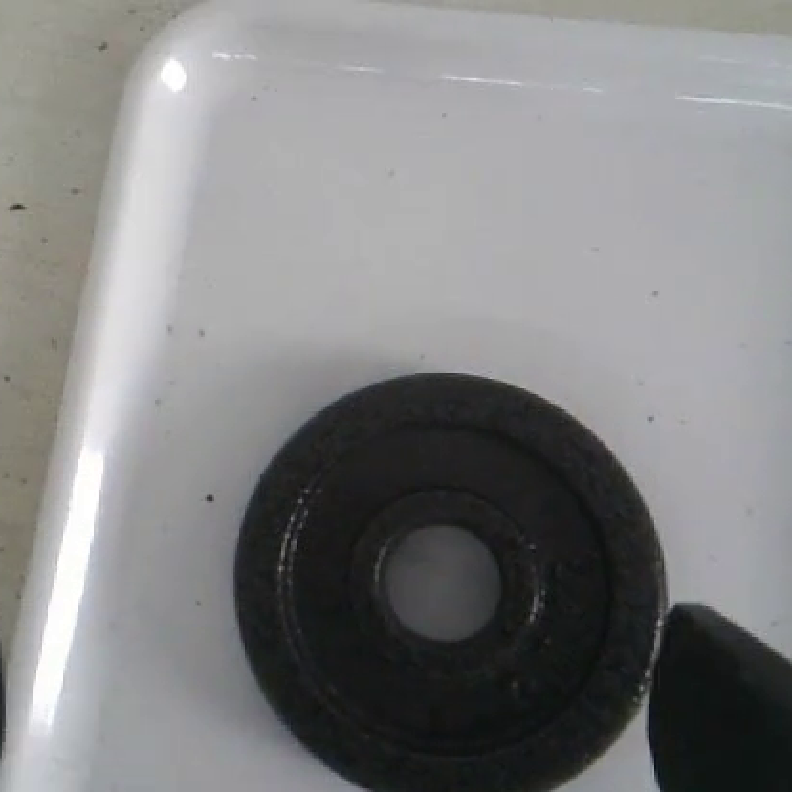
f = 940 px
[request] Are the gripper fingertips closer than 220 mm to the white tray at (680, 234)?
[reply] yes
